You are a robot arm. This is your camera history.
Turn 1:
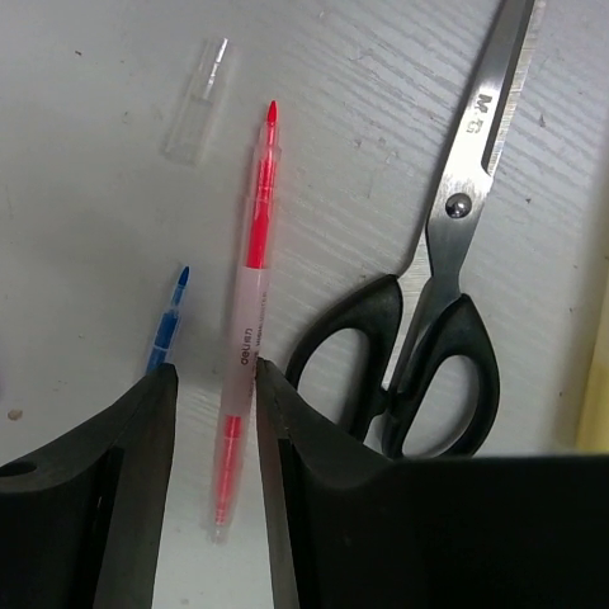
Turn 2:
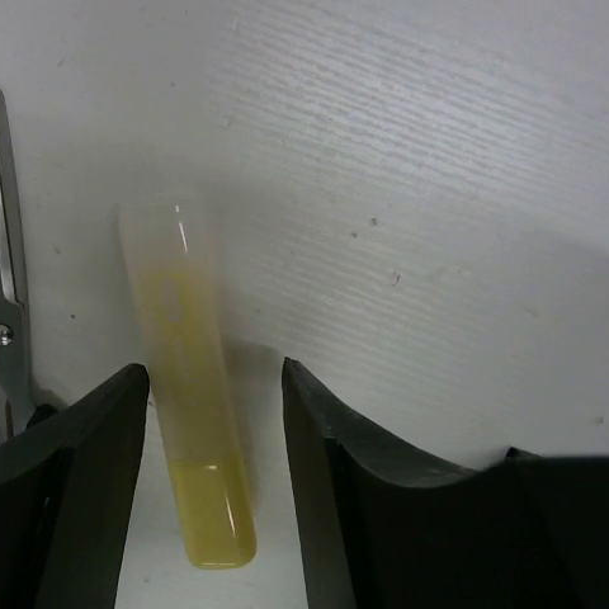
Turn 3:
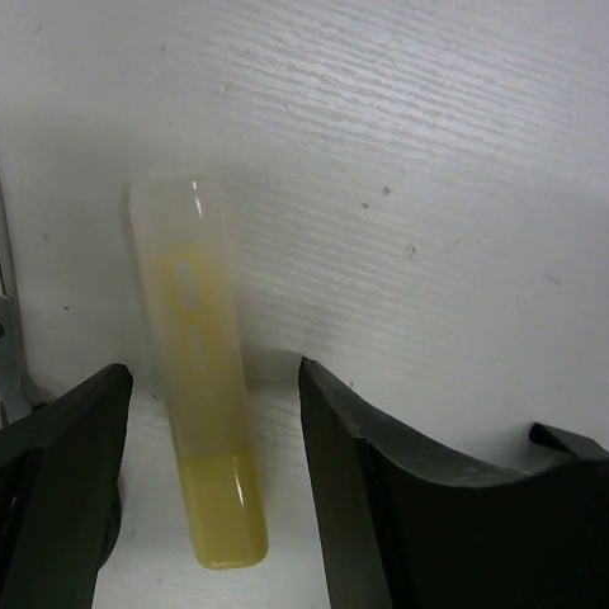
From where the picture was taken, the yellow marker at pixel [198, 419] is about 0.140 m away.
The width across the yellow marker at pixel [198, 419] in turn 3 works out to 0.023 m.
